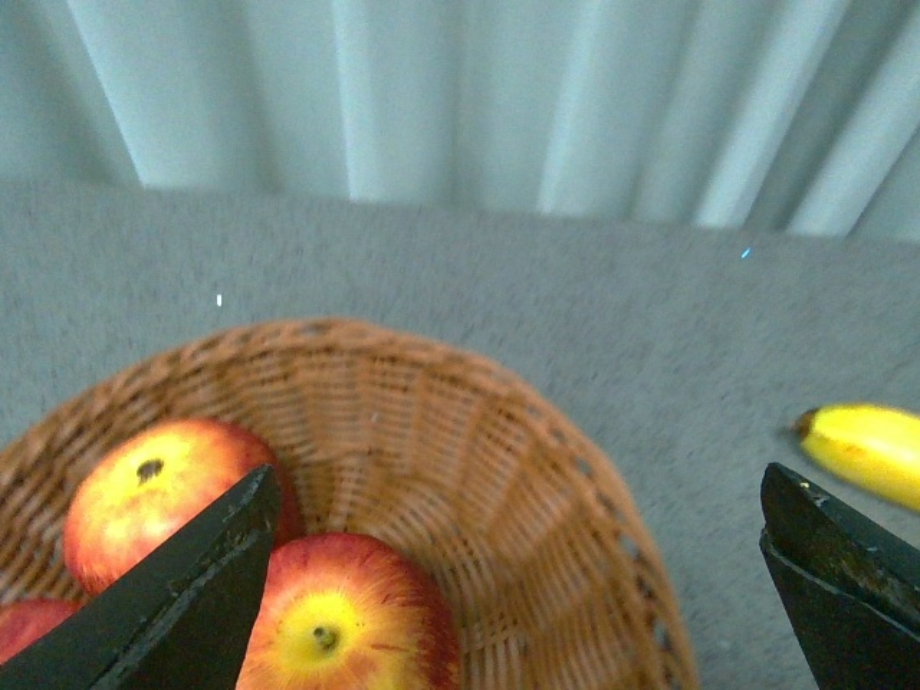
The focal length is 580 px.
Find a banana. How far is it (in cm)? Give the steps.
Location: (864, 442)
Opposite edges: (850, 482), (880, 405)
Span in pixels = √((880 - 850)² + (482 - 405)²) = 83 px
Actual span ≈ 4.0 cm
Depth = focal length · actual span / span in pixels = 580 · 4.0 / 83 = 28.0 cm
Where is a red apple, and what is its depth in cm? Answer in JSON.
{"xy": [26, 618], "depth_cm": 14.9}
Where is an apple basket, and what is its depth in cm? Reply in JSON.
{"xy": [413, 444], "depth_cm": 24.8}
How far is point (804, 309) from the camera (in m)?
0.372
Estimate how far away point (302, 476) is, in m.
0.254
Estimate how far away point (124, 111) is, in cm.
38.7
